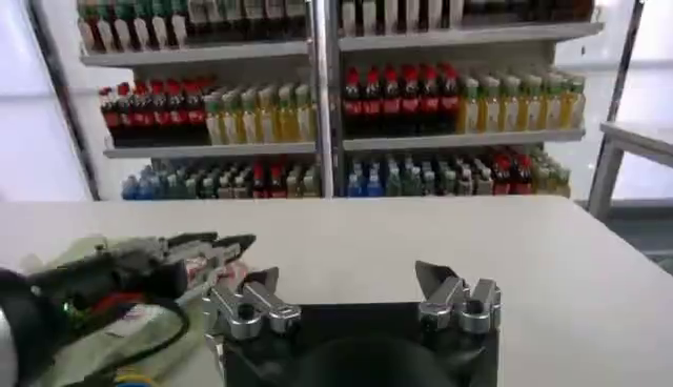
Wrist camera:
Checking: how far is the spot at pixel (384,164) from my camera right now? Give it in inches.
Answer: 59.9 inches
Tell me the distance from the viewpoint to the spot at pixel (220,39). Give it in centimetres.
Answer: 128.6 centimetres
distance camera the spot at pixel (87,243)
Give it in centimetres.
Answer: 54.7 centimetres
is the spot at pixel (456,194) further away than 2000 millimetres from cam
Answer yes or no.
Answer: no
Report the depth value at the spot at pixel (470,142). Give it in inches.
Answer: 51.3 inches
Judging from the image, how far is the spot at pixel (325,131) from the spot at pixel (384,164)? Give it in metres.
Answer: 0.384 metres
